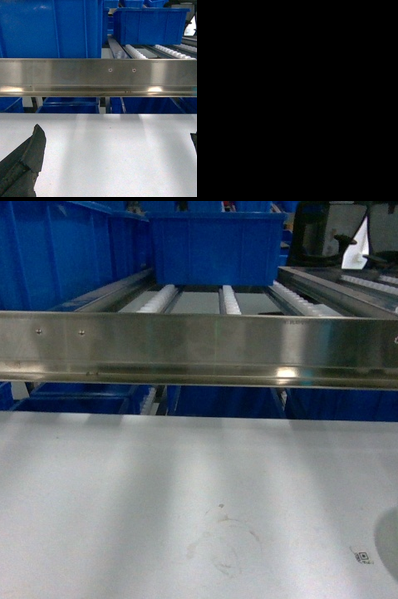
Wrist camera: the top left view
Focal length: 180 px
How big is the sideways gap from the hand to the large deep blue crate at (35, 21), and which way?
Left 15.9 centimeters
How much further along its pointing direction must the tool tip go to reach the level of the large deep blue crate at (35, 21)?
34.7 centimeters
The large deep blue crate at (35, 21) relative to the end effector axis, up/down, as seen from the wrist camera?
Up 1.2 centimeters
